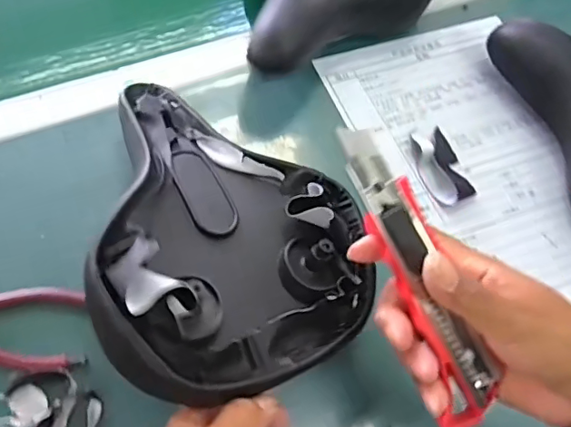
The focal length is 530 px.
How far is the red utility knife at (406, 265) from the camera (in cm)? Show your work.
Opposite edges: (369, 130), (480, 422)
Actual size across the view ≈ 16.4 cm
Size in the image = sqrt((480 - 369)^2 + (422 - 130)^2) = 312 px
Depth = focal length * actual size / size in the image = 530 * 16.4 / 312 = 27.9 cm
